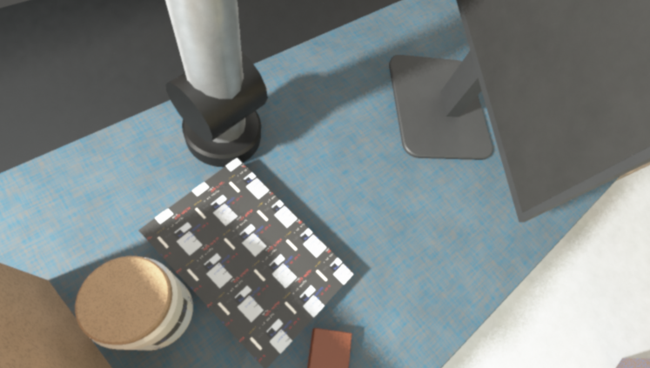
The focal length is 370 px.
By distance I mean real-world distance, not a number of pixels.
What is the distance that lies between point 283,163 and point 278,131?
0.185 feet

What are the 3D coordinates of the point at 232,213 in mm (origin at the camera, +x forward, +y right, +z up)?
(501, -123, -39)

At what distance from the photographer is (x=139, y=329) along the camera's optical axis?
0.338 metres

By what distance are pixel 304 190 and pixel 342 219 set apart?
0.237ft

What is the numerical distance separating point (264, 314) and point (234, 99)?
0.867 feet

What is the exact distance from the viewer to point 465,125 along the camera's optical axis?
2.172ft

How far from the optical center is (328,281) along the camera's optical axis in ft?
1.594

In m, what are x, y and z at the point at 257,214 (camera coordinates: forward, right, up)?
(0.506, -0.092, -0.041)

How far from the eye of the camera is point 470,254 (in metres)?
0.571

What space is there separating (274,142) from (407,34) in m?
0.374

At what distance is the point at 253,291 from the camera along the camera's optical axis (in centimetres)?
46.5

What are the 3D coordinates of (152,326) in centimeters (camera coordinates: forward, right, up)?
(34.1, -15.5, -12.9)

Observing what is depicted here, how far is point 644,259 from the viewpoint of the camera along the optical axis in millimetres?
1761

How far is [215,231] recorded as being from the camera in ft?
1.598

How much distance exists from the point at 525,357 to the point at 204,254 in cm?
150.6

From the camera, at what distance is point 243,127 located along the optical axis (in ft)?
1.763

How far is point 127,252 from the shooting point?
48.7 centimetres
